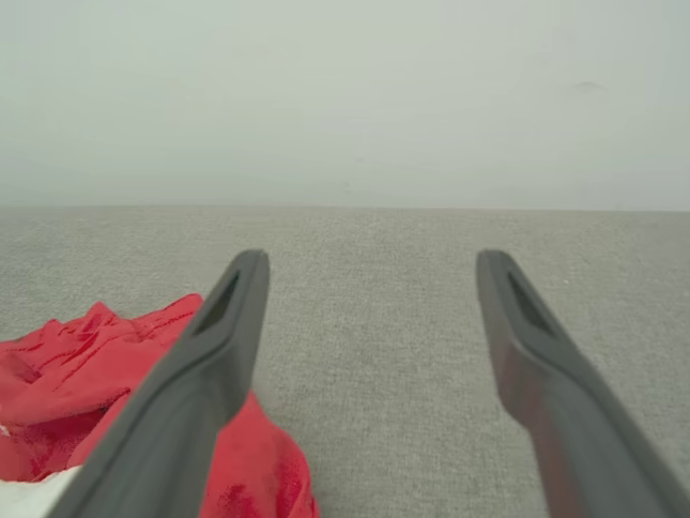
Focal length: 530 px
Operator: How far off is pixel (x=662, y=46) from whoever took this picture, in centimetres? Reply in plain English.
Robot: In this image, the depth of pixel (x=662, y=46) is roughly 50.3 centimetres.
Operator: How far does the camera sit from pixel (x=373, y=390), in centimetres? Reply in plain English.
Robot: Looking through the camera, pixel (x=373, y=390) is about 28.7 centimetres away.
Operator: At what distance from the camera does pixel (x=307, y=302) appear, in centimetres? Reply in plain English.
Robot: The estimated depth of pixel (x=307, y=302) from the camera is 35.3 centimetres.
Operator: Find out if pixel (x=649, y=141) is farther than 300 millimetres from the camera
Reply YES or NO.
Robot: YES
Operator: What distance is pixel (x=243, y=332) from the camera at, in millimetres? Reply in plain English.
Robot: From the viewpoint of this photo, pixel (x=243, y=332) is 88 millimetres away.
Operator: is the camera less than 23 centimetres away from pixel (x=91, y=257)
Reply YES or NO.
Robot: NO
